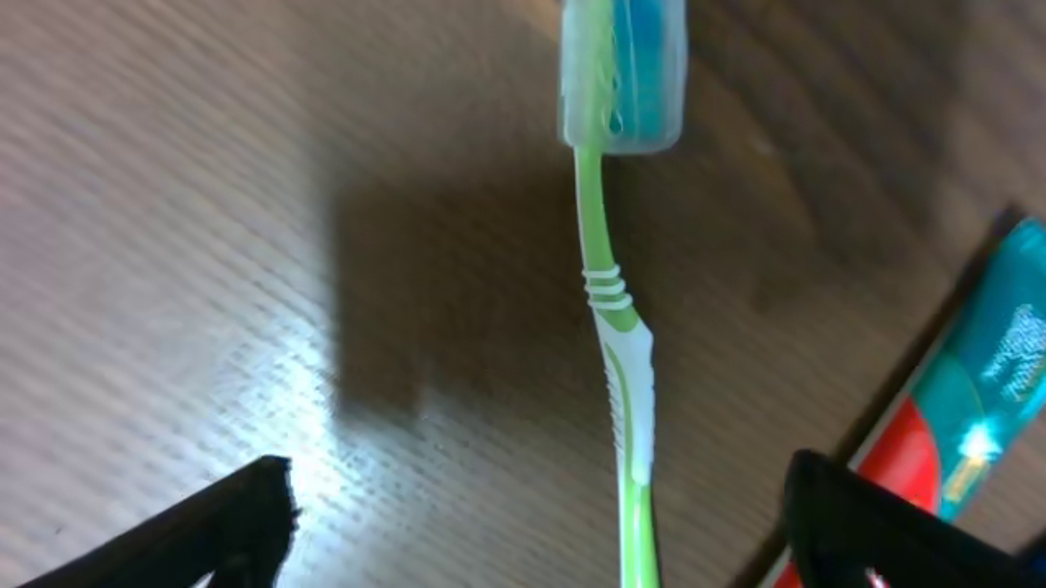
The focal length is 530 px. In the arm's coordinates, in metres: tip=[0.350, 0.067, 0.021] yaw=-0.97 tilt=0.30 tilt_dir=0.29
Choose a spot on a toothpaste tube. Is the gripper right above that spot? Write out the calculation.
Toothpaste tube: pixel (965, 425)
Going straight down, the gripper lands at: (510, 411)
Offset right in the image ≈ 0.102 m
Offset up in the image ≈ 0.000 m
Image right, in the arm's axes = (cos(yaw), sin(yaw)) = (cos(-0.97), sin(-0.97)) = (0.565, -0.825)
Image up, in the arm's axes = (-sin(yaw), cos(yaw)) = (0.825, 0.565)
Move = offset right × image right + offset up × image up = 0.102 × (0.565, -0.825) + 0.000 × (0.825, 0.565) = (0.058, -0.084) m
Target = tip + move = (0.350, 0.067) + (0.058, -0.084) = (0.408, -0.017) m
Distance to move = √(0.058² + (-0.084)²) = 0.102 m
Lined up (within 0.02 m)? 0.102 ≥ 0.02, so no
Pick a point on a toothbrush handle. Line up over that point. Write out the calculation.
Toothbrush handle: pixel (621, 376)
Going straight down, the gripper lands at: (510, 411)
Offset right in the image ≈ 0.024 m
Offset up in the image ≈ 0.012 m
Image right, in the arm's axes = (cos(yaw), sin(yaw)) = (cos(-0.97), sin(-0.97)) = (0.565, -0.825)
Image up, in the arm's axes = (-sin(yaw), cos(yaw)) = (0.825, 0.565)
Move = offset right × image right + offset up × image up = 0.024 × (0.565, -0.825) + 0.012 × (0.825, 0.565) = (0.023, -0.013) m
Target = tip + move = (0.350, 0.067) + (0.023, -0.013) = (0.373, 0.054) m
Distance to move = √(0.023² + (-0.013)²) = 0.026 m
Lined up to begin with (within 0.02 m)? 0.026 ≥ 0.02, so no
